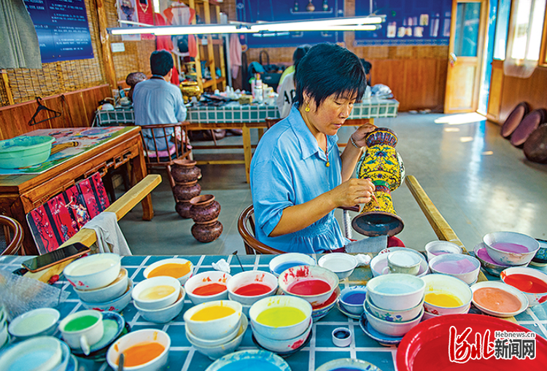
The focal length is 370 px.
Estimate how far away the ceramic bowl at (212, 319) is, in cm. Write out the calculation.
Endpoints: (183, 319), (242, 310)
True size ≈ 12.9 cm
Apparent size = sqrt((242 - 183)^2 + (319 - 310)^2) = 60 px
Distance from the camera = focal length * true size / apparent size = 370 * 12.9 / 60 = 79.5 cm
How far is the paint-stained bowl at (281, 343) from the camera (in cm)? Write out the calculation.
Endpoints: (251, 330), (312, 325)
True size ≈ 13.5 cm
Apparent size = sqrt((312 - 251)^2 + (330 - 325)^2) = 61 px
Distance from the camera = focal length * true size / apparent size = 370 * 13.5 / 61 = 81.9 cm
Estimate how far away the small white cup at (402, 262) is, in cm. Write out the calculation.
Endpoints: (387, 259), (421, 259)
True size ≈ 10.3 cm
Apparent size = 421 - 387 = 34 px
Distance from the camera = focal length * true size / apparent size = 370 * 10.3 / 34 = 112.1 cm
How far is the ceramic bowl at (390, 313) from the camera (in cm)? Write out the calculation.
Endpoints: (363, 303), (421, 309)
True size ≈ 13.3 cm
Apparent size = sqrt((421 - 363)^2 + (309 - 303)^2) = 58 px
Distance from the camera = focal length * true size / apparent size = 370 * 13.3 / 58 = 84.8 cm
